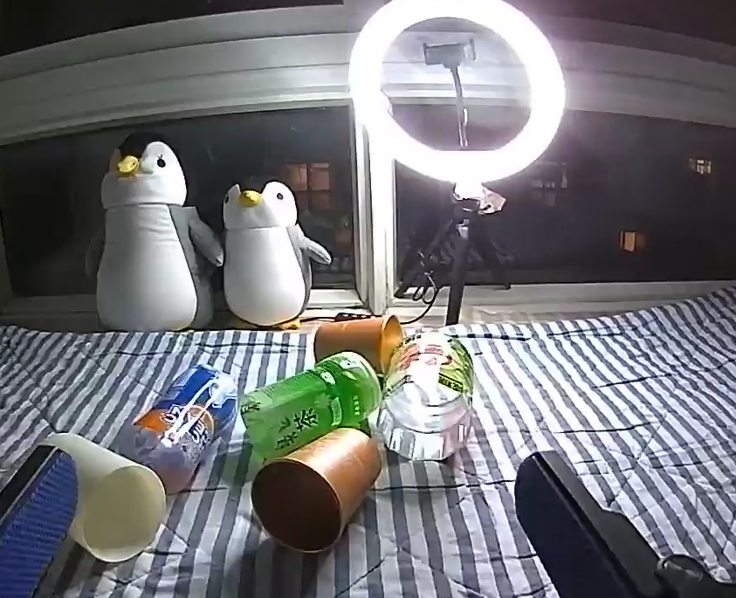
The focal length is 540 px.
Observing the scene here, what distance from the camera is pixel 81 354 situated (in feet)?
2.13

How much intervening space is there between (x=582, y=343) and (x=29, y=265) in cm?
93.6

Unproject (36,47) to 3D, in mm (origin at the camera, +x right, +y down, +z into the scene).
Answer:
(-536, -424, 698)

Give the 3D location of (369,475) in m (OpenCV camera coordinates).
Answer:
(0.003, 0.131, 0.388)

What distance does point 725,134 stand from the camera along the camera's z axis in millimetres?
813

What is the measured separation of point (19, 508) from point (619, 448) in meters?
0.49

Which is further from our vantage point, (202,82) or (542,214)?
(542,214)

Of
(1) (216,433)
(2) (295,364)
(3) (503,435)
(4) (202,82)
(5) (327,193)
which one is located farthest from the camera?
(5) (327,193)

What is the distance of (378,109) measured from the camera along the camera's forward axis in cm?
66.2

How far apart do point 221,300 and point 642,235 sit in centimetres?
72.8

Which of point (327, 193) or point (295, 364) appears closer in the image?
point (295, 364)

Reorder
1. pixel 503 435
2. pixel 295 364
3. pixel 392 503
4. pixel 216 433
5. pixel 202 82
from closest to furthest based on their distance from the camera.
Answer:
pixel 392 503, pixel 216 433, pixel 503 435, pixel 295 364, pixel 202 82

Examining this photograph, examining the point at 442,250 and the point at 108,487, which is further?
the point at 442,250

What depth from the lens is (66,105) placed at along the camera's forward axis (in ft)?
2.33

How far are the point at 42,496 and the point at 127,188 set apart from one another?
0.68 meters

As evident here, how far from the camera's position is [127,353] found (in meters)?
0.66

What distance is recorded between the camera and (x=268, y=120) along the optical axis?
2.583ft

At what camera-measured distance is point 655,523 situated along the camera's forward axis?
13.96 inches

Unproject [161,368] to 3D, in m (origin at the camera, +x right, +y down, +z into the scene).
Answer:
(-0.252, 0.087, 0.623)

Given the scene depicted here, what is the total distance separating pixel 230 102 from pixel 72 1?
34.1cm

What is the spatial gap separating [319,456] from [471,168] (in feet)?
1.53

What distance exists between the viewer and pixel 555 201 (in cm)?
84.9

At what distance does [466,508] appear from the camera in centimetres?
39.5
